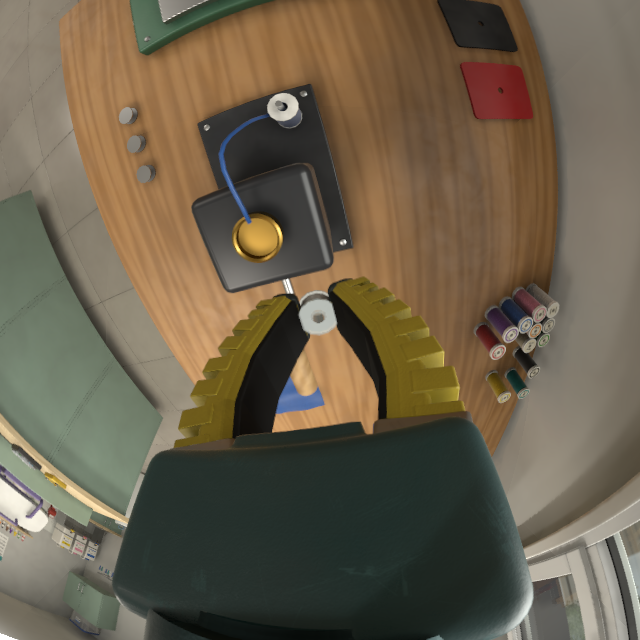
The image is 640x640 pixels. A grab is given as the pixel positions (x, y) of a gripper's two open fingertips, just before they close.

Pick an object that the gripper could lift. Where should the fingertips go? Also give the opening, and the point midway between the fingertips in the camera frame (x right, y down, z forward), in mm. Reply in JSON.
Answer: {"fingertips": [[126, 132], [135, 99]], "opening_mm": 41, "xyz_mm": [-215, -231, 194]}

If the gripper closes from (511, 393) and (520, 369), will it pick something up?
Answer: Yes

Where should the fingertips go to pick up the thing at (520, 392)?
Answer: [[505, 389], [525, 373]]

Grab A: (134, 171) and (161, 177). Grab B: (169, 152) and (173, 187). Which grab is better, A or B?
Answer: A

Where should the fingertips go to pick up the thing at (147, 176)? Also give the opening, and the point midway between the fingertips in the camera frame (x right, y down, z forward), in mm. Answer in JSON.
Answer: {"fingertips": [[146, 157], [149, 190]], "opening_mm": 41, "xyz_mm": [-196, -166, 236]}

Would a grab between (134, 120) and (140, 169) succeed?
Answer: No

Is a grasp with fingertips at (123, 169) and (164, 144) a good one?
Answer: No

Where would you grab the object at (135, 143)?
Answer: [[136, 161], [140, 127]]

